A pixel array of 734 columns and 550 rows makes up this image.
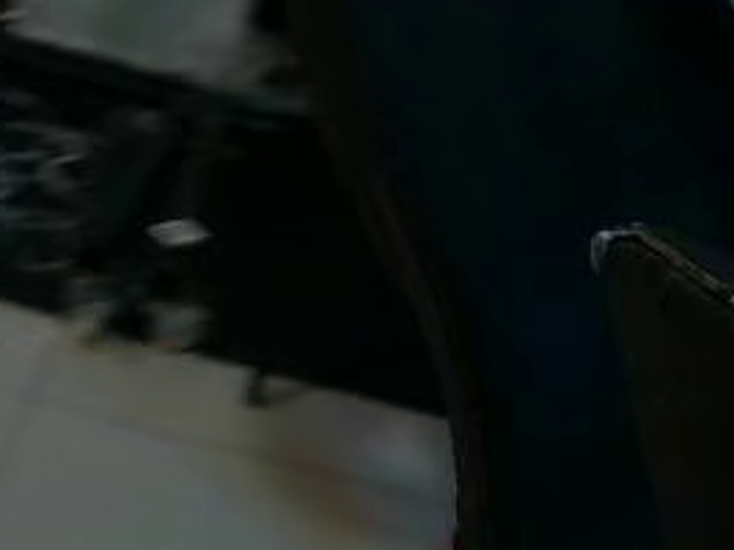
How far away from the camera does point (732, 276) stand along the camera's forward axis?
0.10m

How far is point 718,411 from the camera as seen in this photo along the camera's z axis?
0.307 feet

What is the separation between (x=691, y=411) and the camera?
3.84 inches

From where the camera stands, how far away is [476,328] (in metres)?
0.17

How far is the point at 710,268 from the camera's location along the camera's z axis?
0.10 m

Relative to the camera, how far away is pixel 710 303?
0.312 feet

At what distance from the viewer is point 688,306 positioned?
0.324 ft

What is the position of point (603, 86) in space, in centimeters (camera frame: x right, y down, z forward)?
(4.6, -3.8, 23.0)

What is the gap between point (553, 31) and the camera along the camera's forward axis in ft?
0.74

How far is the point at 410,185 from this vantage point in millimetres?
174
